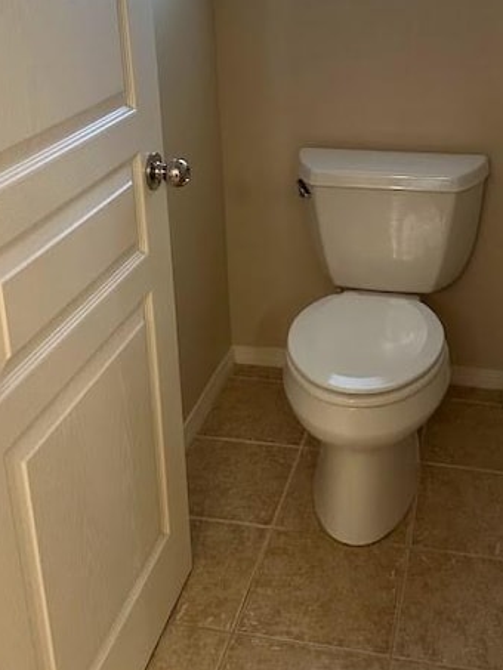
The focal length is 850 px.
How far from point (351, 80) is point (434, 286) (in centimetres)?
61

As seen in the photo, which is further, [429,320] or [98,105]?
[429,320]

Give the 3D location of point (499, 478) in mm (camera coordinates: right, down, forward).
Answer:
(636, 363, 2217)

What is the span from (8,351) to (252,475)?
124cm

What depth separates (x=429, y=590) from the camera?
6.17ft

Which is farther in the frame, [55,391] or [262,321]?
[262,321]

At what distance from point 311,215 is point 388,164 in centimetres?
25

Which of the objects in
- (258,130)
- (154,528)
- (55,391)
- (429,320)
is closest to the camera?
(55,391)

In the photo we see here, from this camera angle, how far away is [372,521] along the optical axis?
2.00m

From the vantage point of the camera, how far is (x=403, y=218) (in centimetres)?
214

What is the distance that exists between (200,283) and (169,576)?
2.86 ft

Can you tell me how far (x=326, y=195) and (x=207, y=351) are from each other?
2.03ft

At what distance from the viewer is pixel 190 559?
6.37 ft

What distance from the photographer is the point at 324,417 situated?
71.1 inches

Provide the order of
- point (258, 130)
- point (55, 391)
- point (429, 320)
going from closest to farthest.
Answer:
point (55, 391) → point (429, 320) → point (258, 130)

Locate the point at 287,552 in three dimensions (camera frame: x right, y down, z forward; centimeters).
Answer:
(8, 48, 201)

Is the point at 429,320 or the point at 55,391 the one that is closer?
the point at 55,391

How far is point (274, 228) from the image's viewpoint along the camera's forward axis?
2548 mm

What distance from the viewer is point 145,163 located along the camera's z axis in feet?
4.87

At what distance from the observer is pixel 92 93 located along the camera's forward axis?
50.1 inches

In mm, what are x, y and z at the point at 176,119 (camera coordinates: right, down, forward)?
(-188, -543, 2106)

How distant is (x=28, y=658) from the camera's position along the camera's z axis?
1.25 m

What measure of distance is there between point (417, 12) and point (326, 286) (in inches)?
33.4
